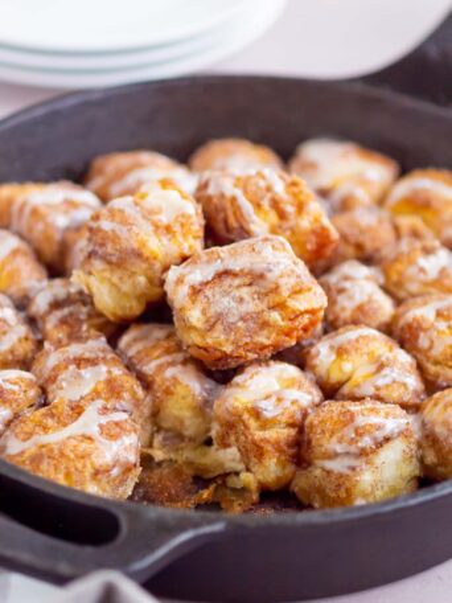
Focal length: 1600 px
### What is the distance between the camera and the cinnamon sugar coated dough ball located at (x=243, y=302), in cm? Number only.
51.1

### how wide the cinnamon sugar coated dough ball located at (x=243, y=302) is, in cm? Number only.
4.8

